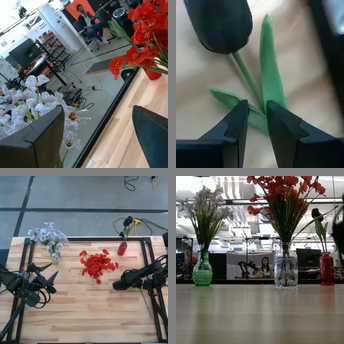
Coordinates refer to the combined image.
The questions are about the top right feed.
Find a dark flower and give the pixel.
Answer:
(221, 23)

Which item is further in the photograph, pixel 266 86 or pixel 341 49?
pixel 341 49

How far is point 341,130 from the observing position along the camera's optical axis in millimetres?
151

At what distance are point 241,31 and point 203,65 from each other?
31mm

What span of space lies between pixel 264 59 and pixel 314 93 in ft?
0.179

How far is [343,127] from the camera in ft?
0.498

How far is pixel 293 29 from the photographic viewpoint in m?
0.118

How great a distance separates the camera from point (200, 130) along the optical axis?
9.1cm

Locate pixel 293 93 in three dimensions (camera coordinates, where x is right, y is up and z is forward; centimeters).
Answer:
(2.5, -0.7, 11.8)

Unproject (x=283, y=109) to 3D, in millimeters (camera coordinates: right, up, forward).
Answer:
(13, -15, 91)

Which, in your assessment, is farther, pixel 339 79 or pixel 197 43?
pixel 339 79

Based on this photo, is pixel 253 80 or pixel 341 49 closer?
pixel 253 80

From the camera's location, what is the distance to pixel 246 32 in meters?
0.088

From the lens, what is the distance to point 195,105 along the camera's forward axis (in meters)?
0.089

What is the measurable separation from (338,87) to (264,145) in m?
0.086

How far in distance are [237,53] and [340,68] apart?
0.307ft

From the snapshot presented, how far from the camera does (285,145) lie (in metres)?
0.075

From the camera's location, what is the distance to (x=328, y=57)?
0.138 m
